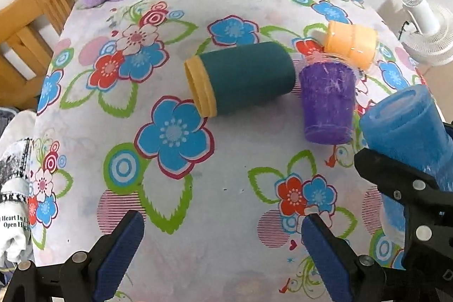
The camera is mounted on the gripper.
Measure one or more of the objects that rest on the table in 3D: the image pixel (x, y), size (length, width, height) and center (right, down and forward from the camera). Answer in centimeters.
1. purple plastic cup: [328, 85]; [7.6, 6.0, 6.9]; [10.4, -4.9, 21.0] cm
2. dark green cylinder: [240, 77]; [9.2, 5.6, 5.7]; [2.6, -7.4, 22.2] cm

